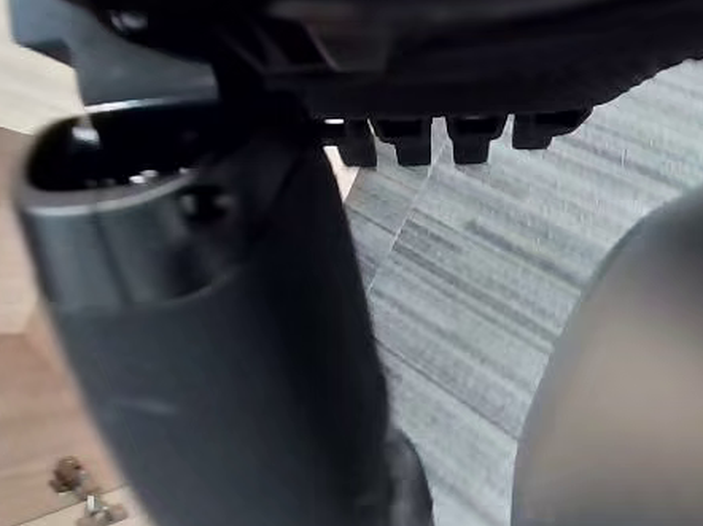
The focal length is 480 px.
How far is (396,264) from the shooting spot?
636mm

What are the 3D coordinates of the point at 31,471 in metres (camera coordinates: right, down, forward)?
(-0.365, 0.238, 0.615)

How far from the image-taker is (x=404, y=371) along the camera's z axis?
24.53 inches

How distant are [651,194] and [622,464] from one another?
0.540m

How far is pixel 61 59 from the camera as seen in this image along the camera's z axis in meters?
0.051

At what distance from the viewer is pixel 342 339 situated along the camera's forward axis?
0.207ft

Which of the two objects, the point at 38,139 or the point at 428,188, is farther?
the point at 428,188

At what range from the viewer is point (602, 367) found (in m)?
0.067

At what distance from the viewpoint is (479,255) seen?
1.919ft

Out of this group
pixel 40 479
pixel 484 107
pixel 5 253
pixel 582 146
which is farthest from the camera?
pixel 5 253

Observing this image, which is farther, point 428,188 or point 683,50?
point 428,188

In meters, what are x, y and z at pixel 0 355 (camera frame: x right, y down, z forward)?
(-0.490, 0.128, 0.750)

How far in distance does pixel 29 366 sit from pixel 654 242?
0.868 metres

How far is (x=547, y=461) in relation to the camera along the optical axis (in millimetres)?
73

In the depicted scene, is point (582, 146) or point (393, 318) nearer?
point (582, 146)

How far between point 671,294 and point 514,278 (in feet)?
1.719

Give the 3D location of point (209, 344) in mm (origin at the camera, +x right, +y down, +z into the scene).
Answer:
(-14, 8, 53)

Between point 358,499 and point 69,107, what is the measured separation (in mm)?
348

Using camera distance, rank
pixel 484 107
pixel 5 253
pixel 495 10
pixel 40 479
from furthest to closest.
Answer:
pixel 5 253
pixel 40 479
pixel 484 107
pixel 495 10

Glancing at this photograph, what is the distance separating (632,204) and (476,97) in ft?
1.773

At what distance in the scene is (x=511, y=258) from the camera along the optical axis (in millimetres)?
566

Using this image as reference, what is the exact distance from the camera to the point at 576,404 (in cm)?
7.0

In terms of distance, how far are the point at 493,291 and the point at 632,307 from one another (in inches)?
20.68
